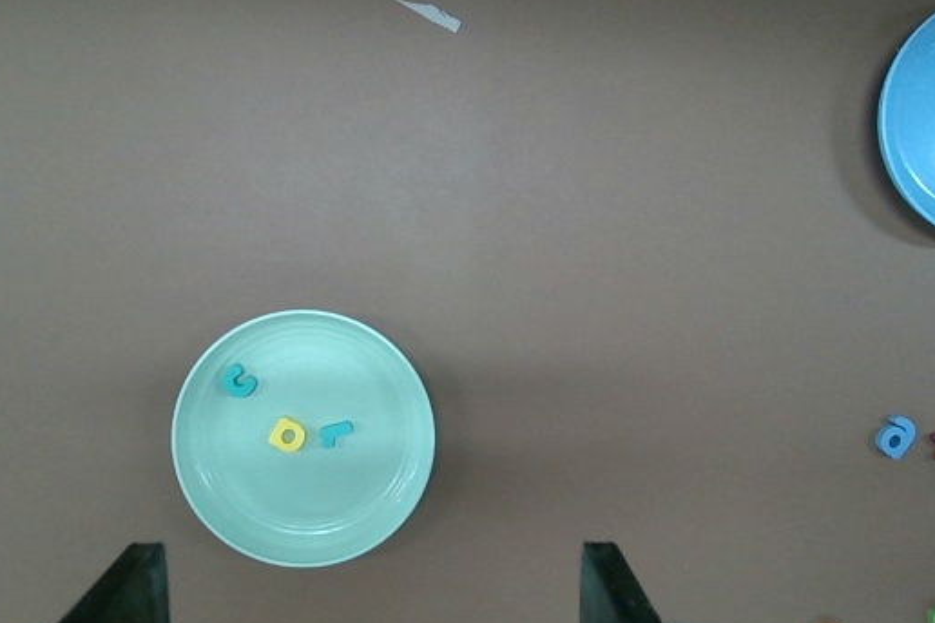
In the approach direction, what's the distance between the fingertips and the green plate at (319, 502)?
Answer:
379 mm
What is the lateral distance, with direction, from the gripper tips to the green plate?
Answer:
left: 70 mm
